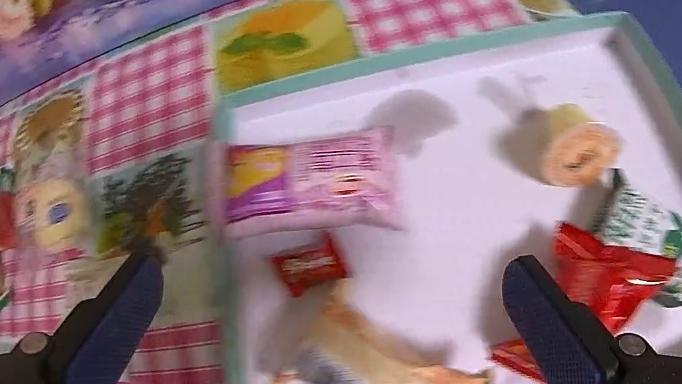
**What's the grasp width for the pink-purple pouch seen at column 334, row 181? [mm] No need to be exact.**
For the pink-purple pouch seen at column 334, row 181, the width is 44 millimeters.

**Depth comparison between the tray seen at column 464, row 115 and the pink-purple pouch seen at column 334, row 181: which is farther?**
As for the tray seen at column 464, row 115 and the pink-purple pouch seen at column 334, row 181, the farther away is the tray.

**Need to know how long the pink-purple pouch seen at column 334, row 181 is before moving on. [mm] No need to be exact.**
In the real world, the longest dimension of the pink-purple pouch seen at column 334, row 181 is about 98 millimeters.

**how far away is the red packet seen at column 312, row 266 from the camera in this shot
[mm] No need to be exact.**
The depth of the red packet seen at column 312, row 266 is 200 millimeters.

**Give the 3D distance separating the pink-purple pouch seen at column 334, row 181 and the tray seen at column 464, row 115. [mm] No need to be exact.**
A string stretched from the pink-purple pouch seen at column 334, row 181 to the tray seen at column 464, row 115 would measure 98 millimeters.

